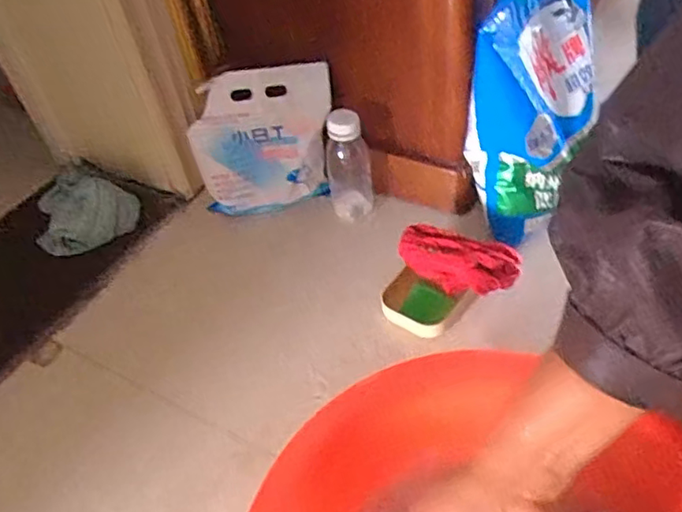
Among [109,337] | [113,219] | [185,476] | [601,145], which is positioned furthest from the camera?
[113,219]

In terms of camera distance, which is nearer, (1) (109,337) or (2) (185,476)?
(2) (185,476)

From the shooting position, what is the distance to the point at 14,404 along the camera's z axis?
68.8cm

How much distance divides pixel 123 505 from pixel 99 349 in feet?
0.709

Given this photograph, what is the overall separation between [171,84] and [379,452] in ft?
2.884

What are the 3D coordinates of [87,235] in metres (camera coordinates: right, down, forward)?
(-0.350, -0.028, 0.836)

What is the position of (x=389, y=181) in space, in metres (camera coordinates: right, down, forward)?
(0.064, -0.099, 0.787)

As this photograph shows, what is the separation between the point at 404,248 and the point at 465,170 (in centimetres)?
15.9

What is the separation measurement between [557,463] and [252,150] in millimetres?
584

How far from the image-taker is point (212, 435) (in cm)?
62.8

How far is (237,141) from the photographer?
0.807m

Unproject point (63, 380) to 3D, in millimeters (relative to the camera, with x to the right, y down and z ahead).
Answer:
(-324, 146, 706)

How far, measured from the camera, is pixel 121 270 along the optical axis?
0.810 metres

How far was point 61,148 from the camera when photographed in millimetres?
1231

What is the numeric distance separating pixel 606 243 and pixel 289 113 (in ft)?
1.806

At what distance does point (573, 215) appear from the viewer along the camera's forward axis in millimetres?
354

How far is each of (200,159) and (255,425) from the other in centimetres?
37.3

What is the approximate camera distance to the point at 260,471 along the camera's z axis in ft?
1.936

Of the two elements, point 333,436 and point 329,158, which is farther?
point 329,158

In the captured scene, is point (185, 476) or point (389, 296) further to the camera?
point (389, 296)

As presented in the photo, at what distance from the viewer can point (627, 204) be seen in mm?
323

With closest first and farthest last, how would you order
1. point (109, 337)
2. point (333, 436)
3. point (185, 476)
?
point (333, 436), point (185, 476), point (109, 337)

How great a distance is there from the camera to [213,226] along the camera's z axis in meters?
0.861
